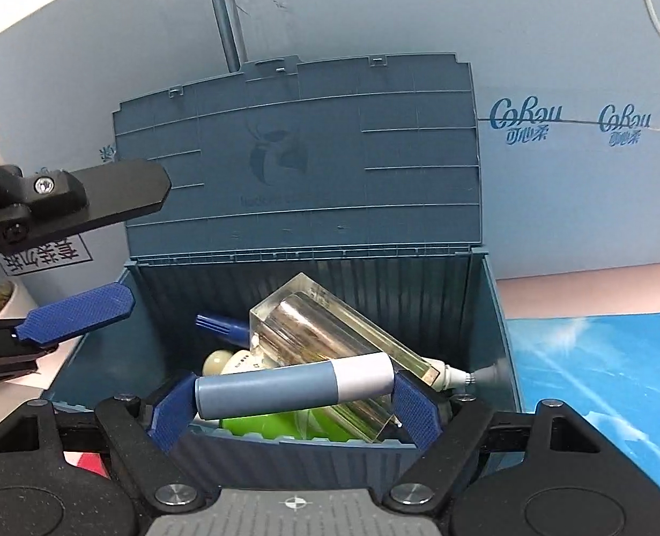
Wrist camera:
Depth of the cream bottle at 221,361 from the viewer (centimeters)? Its depth is about 22.5 centimeters.
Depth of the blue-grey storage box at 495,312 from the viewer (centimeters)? Its depth is about 16.6 centimeters.
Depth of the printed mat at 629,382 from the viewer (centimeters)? Its depth is about 21.1 centimeters.
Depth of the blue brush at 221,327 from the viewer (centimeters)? Its depth is about 23.3 centimeters.
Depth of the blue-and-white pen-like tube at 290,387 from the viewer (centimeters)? Its depth is about 11.6 centimeters.
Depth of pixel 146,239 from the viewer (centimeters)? Its depth is about 22.1 centimeters.
